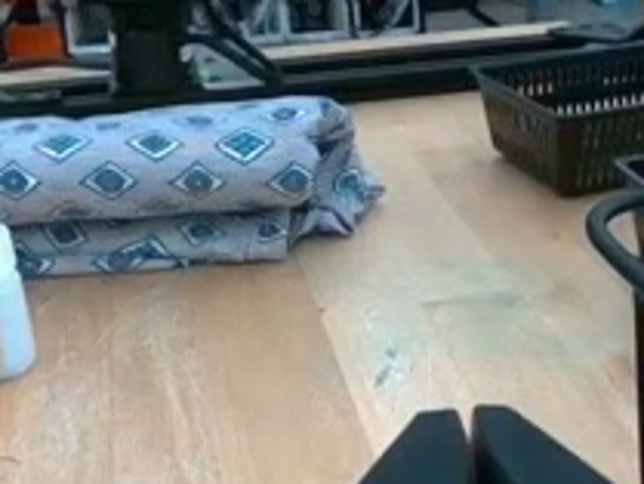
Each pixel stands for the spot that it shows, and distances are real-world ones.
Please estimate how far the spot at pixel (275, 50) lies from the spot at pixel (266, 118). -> 346 millimeters
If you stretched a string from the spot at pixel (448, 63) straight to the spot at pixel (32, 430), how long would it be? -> 474 millimeters
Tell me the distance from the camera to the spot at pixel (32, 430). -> 386 millimeters
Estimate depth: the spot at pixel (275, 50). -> 817 millimeters
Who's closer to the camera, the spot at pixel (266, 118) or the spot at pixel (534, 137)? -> The spot at pixel (266, 118)
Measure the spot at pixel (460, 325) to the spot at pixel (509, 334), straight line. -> 23 millimeters
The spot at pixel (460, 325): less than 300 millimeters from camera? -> No
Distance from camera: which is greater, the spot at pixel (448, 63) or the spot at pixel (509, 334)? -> The spot at pixel (448, 63)
